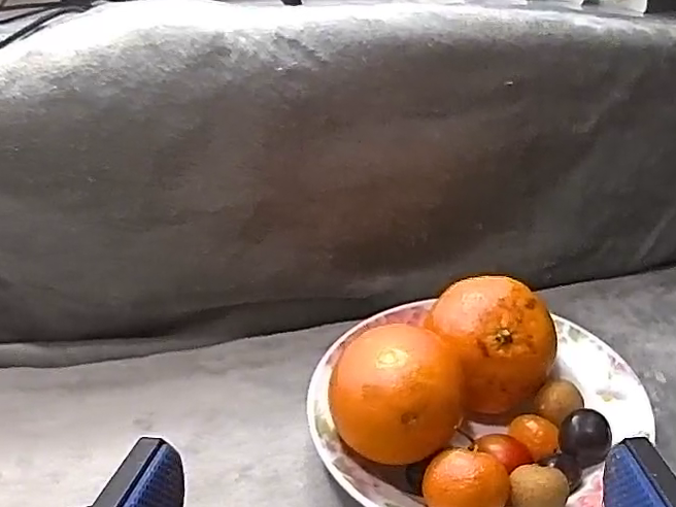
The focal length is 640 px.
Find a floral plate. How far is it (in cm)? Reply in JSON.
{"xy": [609, 387], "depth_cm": 33.3}
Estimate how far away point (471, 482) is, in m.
0.250
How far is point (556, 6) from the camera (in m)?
0.519
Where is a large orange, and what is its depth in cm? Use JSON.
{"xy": [500, 327], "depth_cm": 31.8}
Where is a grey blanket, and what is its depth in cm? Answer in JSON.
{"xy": [162, 168], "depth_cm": 31.7}
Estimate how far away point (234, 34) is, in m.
0.310
